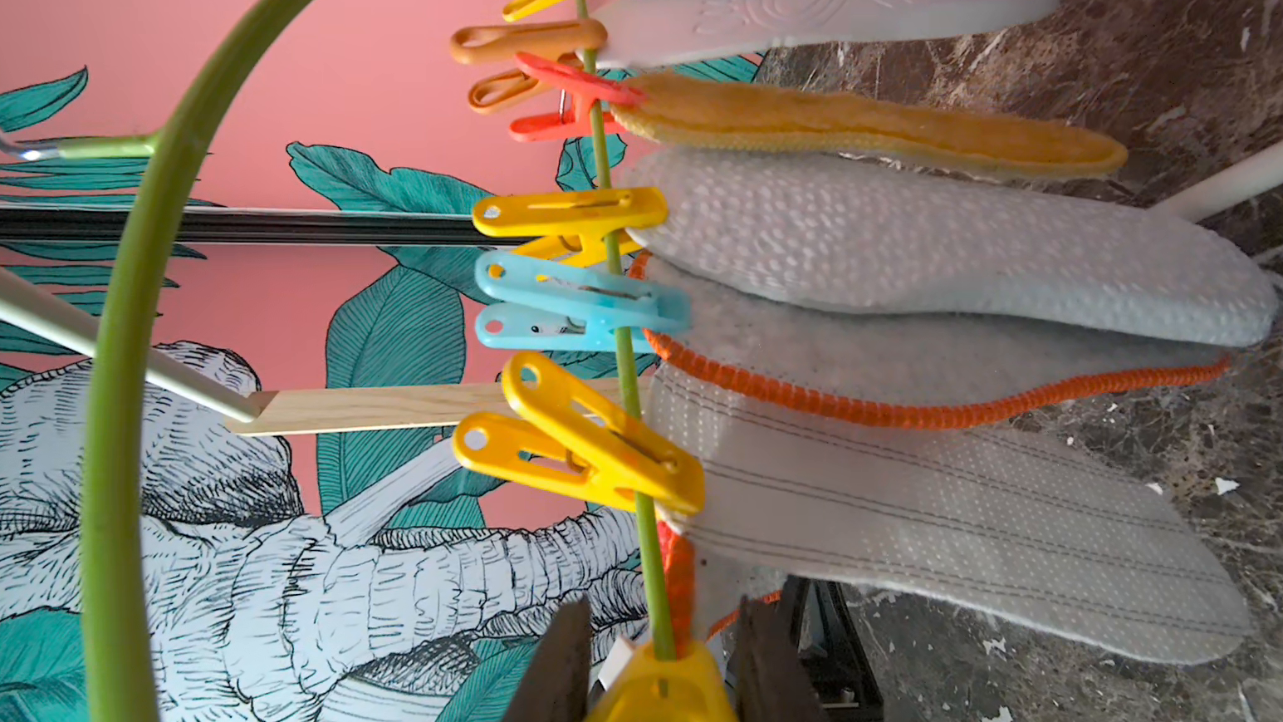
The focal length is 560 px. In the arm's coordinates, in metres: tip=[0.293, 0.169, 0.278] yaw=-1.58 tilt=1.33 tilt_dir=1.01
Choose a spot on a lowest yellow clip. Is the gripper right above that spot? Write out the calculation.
Lowest yellow clip: at (616, 461)
Spot straight below the gripper: (659, 626)
Error right in the picture ≈ -0.019 m
Error up in the picture ≈ 0.022 m
Picture right, in the arm's axes = (cos(yaw), sin(yaw)) = (cos(-1.58), sin(-1.58)) = (-0.009, -1.000)
Picture up, in the arm's axes = (-sin(yaw), cos(yaw)) = (1.000, -0.009)
Move = error right · picture right + error up · picture up = -0.019 · (-0.009, -1.000) + 0.022 · (1.000, -0.009) = (0.022, 0.019) m
Target = tip + move = (0.293, 0.169) + (0.022, 0.019) = (0.315, 0.188) m
Distance to move = √(0.022² + 0.019²) = 0.029 m
Lined up (within 0.02 m)? 0.029 ≥ 0.02, so no
